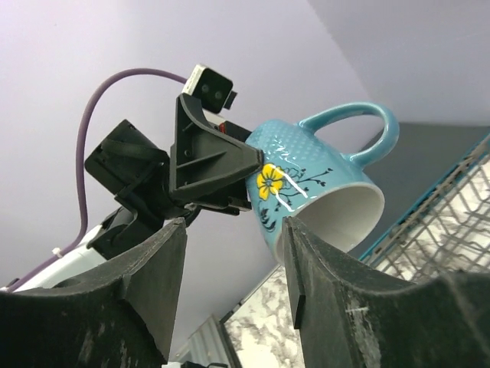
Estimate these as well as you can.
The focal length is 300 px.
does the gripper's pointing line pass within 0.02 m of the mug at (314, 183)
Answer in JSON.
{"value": false}
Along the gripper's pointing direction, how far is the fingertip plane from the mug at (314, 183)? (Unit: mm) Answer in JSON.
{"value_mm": 34}
